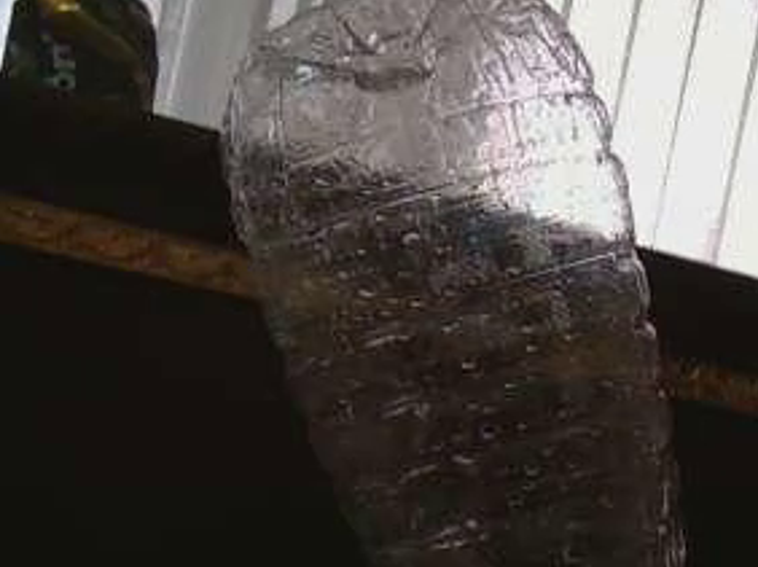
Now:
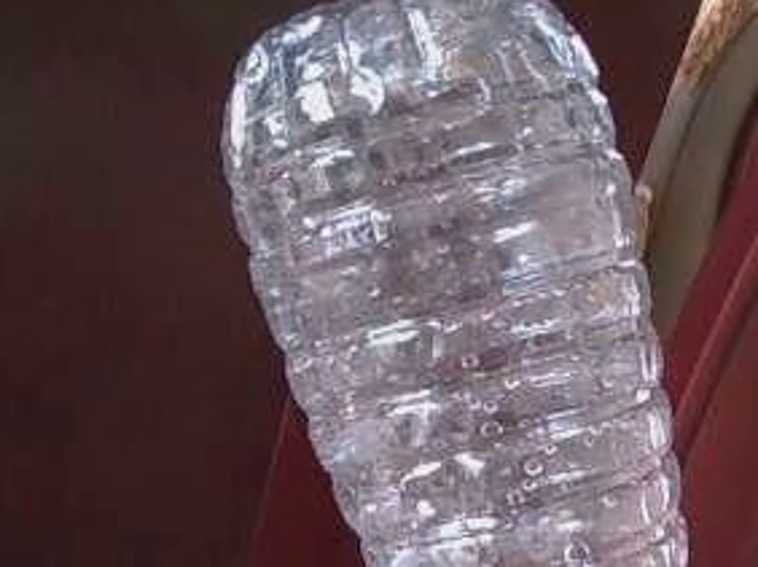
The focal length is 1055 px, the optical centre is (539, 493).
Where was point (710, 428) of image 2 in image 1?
out of view
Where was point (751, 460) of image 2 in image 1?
out of view
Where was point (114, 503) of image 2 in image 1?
out of view
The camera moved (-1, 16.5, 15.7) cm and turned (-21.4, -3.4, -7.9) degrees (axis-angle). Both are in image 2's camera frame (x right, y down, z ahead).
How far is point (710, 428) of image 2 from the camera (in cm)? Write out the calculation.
In image 1: out of view, so can't triangulate
Depth ≈ 38.4 cm
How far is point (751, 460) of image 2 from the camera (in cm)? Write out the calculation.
In image 1: out of view, so can't triangulate
Depth ≈ 39.2 cm
